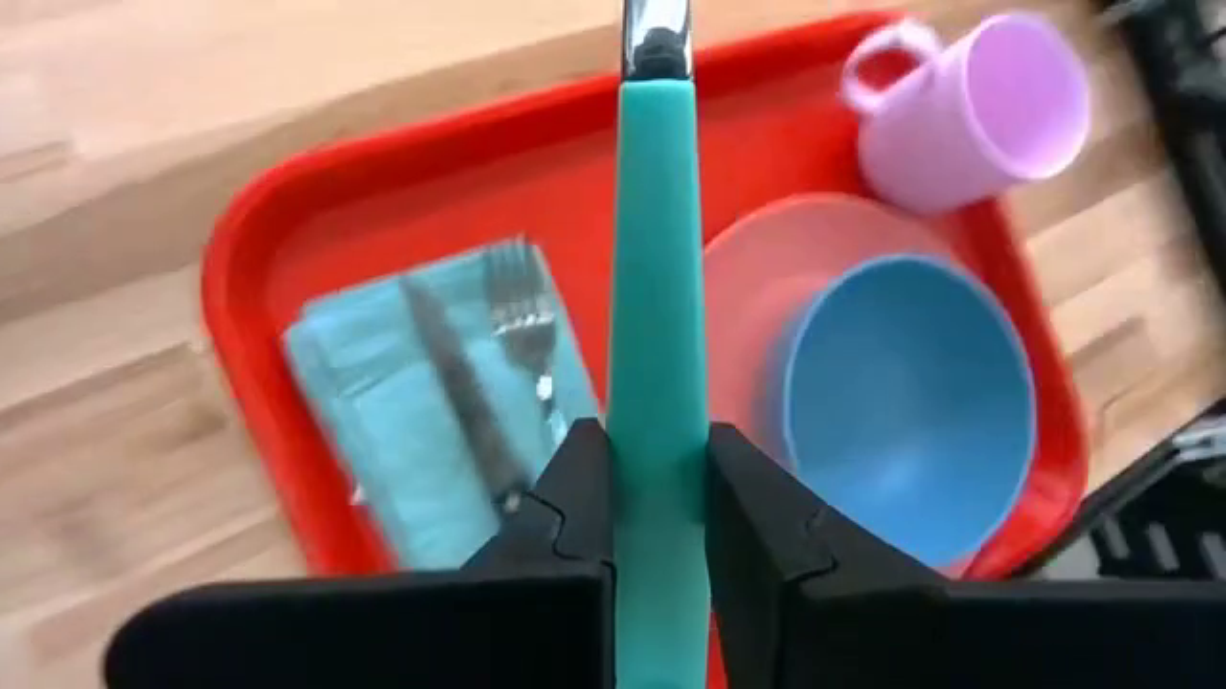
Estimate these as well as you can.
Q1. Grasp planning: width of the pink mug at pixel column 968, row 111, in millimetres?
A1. 80

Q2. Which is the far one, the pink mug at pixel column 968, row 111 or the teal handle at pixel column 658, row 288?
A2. pink mug

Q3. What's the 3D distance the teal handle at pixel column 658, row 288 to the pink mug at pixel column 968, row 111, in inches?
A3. 11.0

